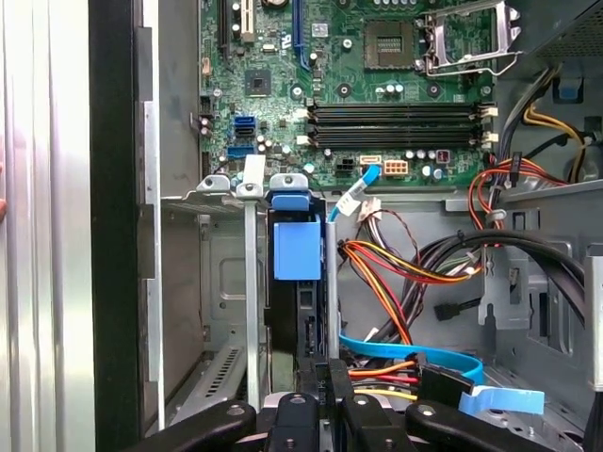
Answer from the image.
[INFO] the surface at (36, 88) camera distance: 328 millimeters
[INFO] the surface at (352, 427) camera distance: 95 millimeters
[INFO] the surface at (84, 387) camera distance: 329 millimeters
